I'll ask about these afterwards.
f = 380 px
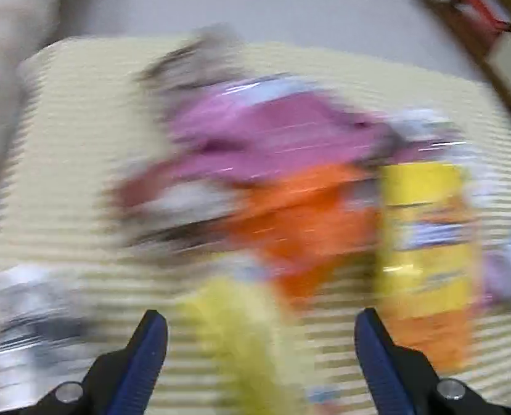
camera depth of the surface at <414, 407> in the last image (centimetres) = 6.8
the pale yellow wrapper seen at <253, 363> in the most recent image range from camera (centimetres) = 18.7
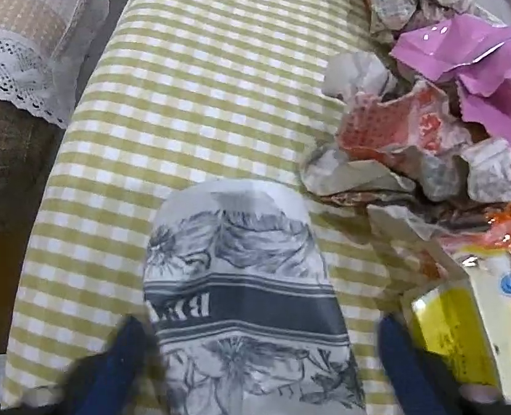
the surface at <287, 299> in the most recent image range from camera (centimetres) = 9.4
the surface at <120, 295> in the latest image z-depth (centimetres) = 12.3
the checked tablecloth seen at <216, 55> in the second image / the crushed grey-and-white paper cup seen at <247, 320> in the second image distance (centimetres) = 12.6
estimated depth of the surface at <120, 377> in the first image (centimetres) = 7.9
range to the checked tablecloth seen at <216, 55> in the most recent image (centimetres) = 16.7
